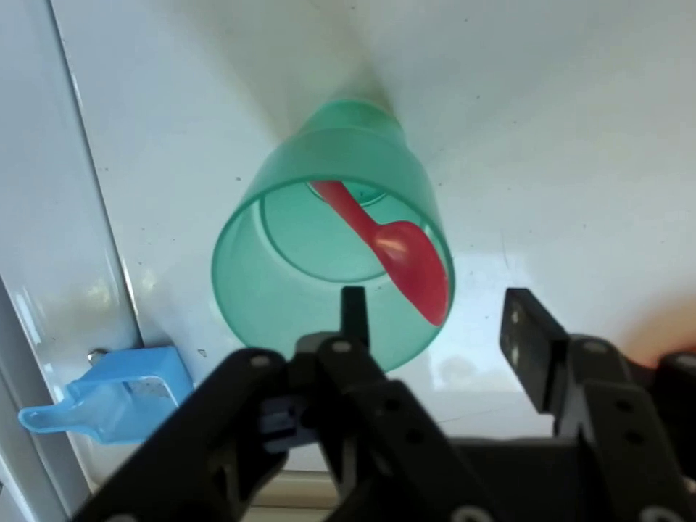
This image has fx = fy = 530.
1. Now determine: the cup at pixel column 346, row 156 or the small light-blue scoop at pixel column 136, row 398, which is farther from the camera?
the small light-blue scoop
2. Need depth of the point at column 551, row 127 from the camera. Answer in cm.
30.1 cm
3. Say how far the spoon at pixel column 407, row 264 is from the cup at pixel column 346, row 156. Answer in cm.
4.6 cm
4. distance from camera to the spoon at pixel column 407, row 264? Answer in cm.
19.7 cm
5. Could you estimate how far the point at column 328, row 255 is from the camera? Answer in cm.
27.2 cm
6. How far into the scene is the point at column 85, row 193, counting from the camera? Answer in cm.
33.7 cm
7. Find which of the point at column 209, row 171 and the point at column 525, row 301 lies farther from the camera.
the point at column 209, row 171
